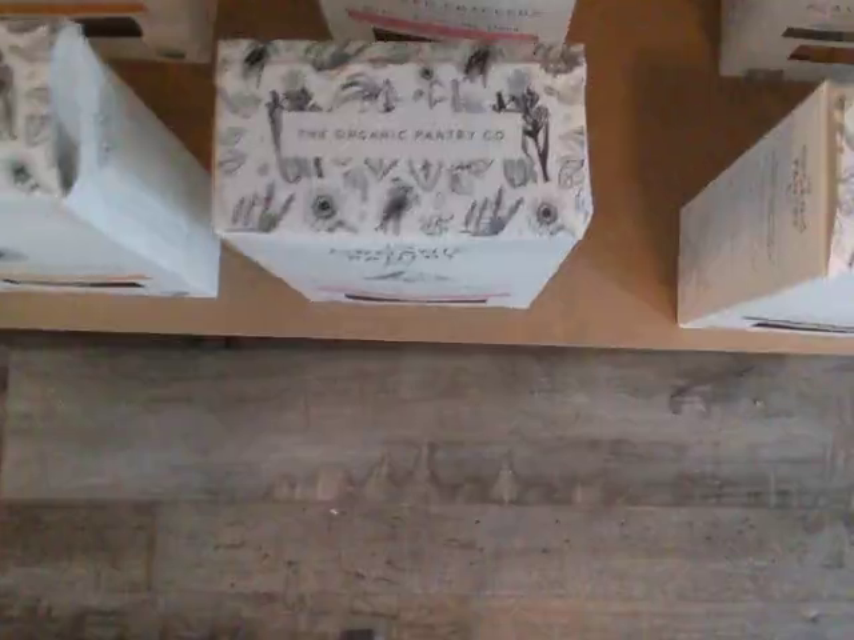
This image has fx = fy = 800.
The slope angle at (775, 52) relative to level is 89°.
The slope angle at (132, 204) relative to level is 86°.
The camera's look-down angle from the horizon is 83°.
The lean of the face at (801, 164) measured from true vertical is 1°.
